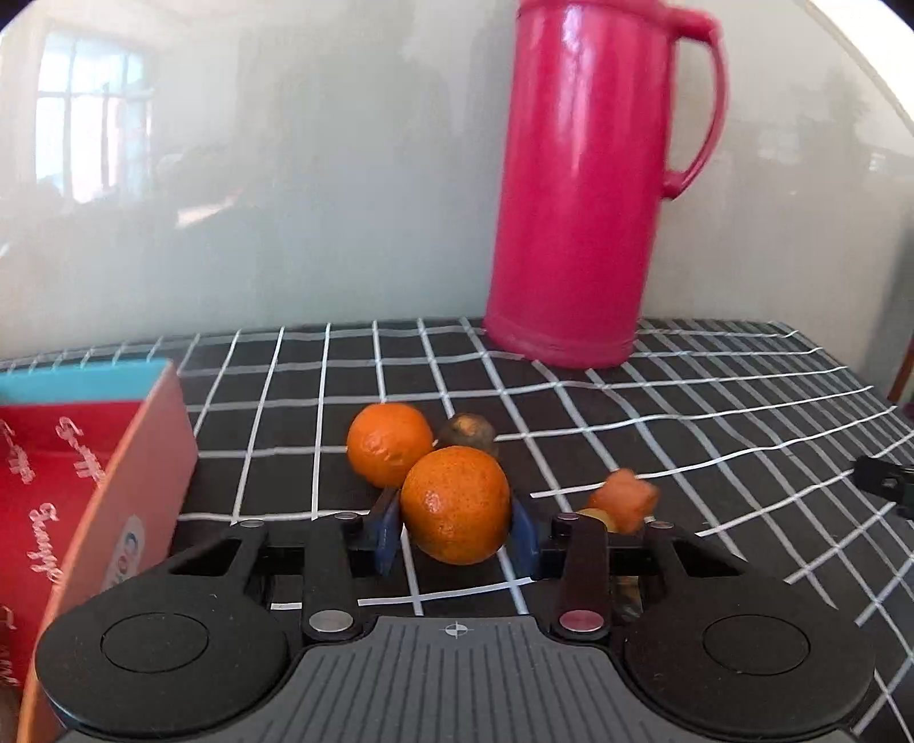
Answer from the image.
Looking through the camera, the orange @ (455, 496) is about 4.9in away.
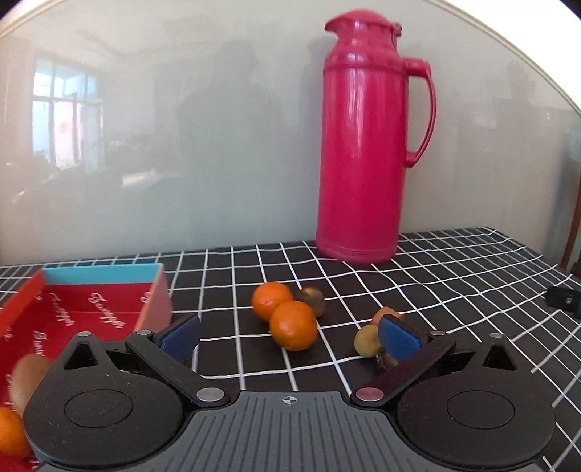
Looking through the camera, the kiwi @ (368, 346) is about 8.1in away.
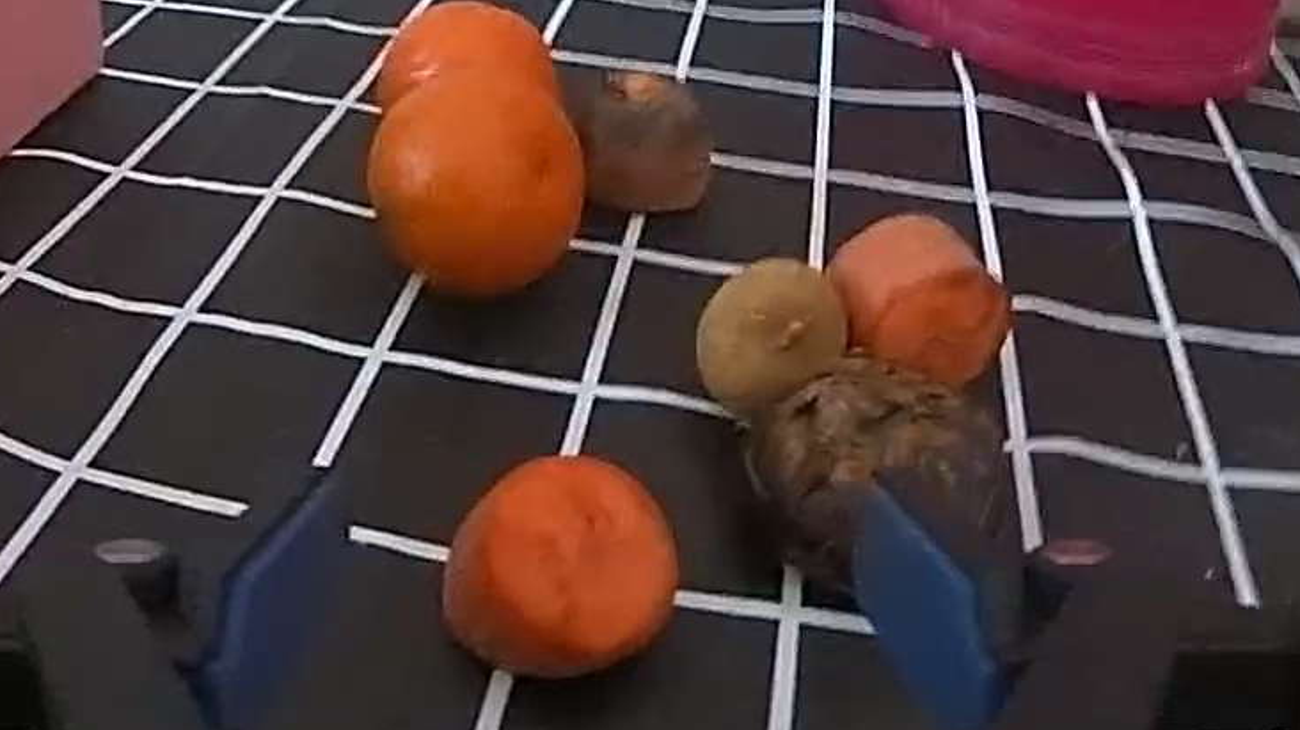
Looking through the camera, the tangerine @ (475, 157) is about 9.4in away.
